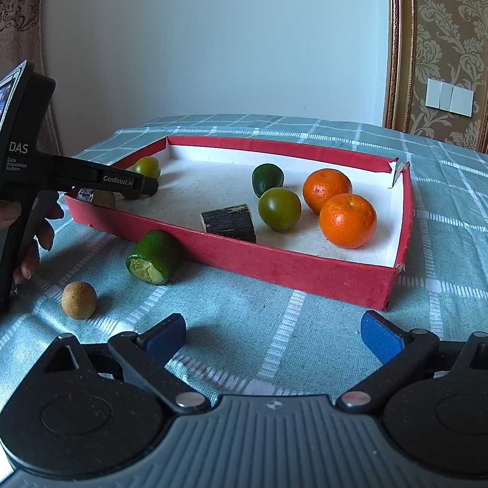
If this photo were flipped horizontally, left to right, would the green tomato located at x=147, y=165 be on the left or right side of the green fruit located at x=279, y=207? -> right
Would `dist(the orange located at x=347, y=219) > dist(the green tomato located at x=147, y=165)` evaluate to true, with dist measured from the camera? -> no
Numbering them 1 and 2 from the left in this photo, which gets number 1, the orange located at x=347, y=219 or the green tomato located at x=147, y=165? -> the green tomato
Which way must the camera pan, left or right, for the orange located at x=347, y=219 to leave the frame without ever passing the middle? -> left
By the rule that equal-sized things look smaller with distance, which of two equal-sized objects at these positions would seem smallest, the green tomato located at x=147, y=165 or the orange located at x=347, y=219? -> the green tomato
